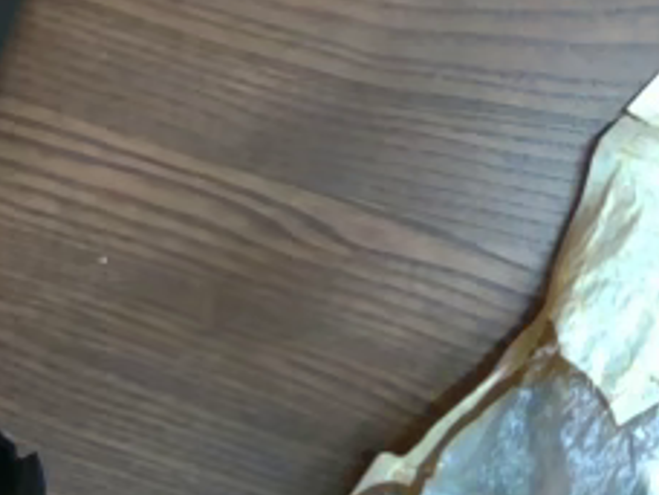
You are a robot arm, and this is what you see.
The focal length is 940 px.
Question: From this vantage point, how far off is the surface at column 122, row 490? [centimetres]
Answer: 34 centimetres

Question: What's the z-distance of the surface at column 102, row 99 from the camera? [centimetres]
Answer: 34 centimetres

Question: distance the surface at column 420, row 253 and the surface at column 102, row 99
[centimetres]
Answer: 12 centimetres

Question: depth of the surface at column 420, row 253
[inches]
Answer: 13 inches

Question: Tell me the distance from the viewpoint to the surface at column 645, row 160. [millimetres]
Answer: 292 millimetres

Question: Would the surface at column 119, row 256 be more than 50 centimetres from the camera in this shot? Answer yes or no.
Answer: No

